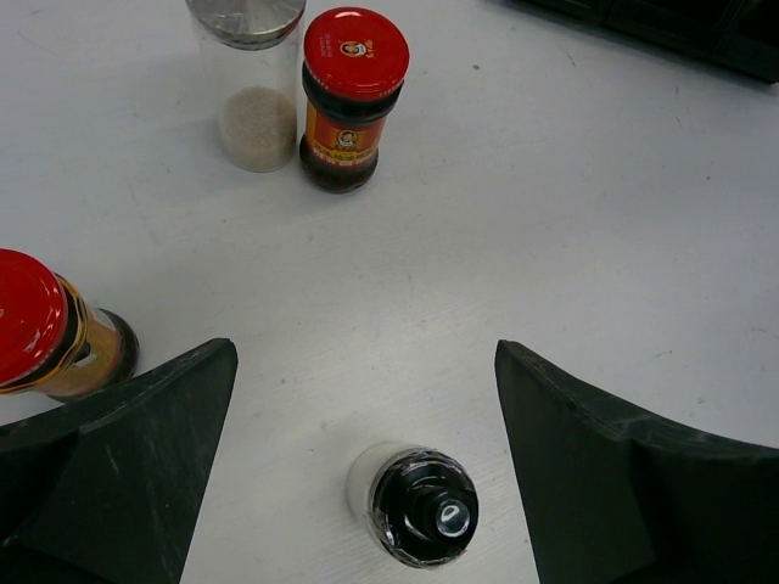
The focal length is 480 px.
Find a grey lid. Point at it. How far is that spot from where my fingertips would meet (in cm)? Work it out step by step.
Where the fingertips would meet: pixel (363, 350), depth ≈ 14.9 cm
Grey lid: pixel (250, 24), depth ≈ 26.5 cm
Forward = object depth − fingertip depth = 26.5 − 14.9 = 11.6 cm
Right of the fingertips ≈ -6.7 cm
Down from the fingertips ≈ -16.9 cm
Straight-line distance = √(forward² + right² + down²) = √(11.6² + (-6.7)² + (-16.9)²) = 21.6 cm
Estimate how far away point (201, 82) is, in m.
0.42
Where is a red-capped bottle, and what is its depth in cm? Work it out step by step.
Location: (356, 66)
Edges: (308, 98), (394, 102)
Size in the image = √((394 − 308)² + (102 − 98)²) = 86 px
Actual size ≈ 5.6 cm
Distance = focal length × actual size ÷ size in the image = 480 × 5.6 ÷ 86 = 31.3 cm
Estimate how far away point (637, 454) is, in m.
0.07
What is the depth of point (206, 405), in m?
0.13
